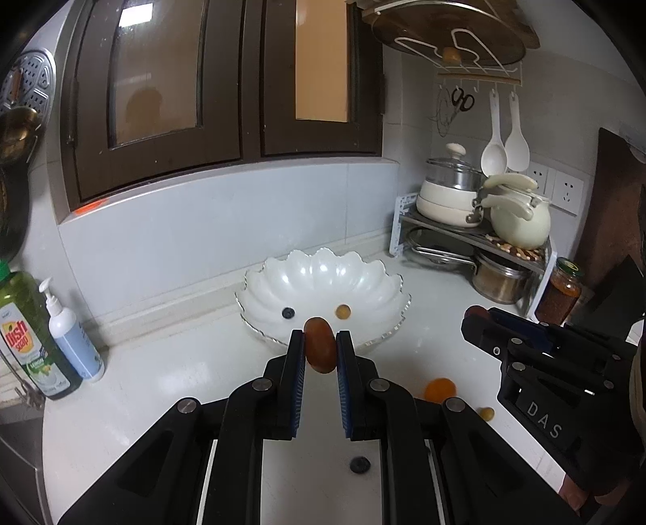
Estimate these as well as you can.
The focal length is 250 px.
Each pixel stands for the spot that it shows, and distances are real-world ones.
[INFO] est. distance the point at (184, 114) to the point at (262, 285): 15 in
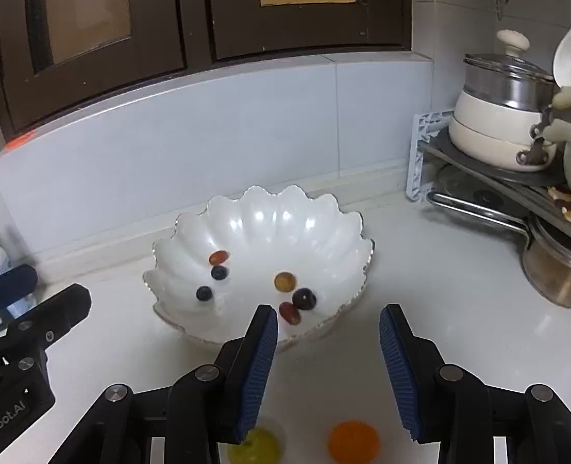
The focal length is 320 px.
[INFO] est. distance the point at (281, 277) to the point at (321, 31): 15 in
